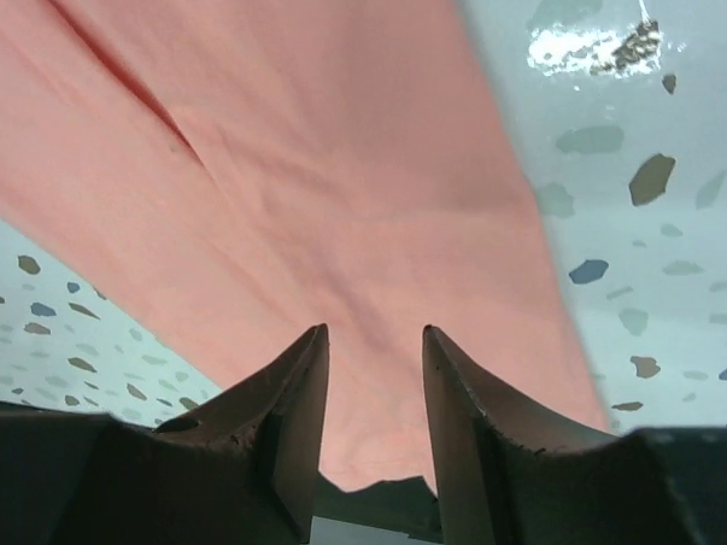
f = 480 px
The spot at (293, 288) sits 9.2in from the camera.
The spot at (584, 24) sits 5.2in from the camera.
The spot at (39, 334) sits 12.3in from the camera.
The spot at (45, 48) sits 6.6in from the camera.
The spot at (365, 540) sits 18.2in from the camera.
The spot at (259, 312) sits 9.9in from the camera.
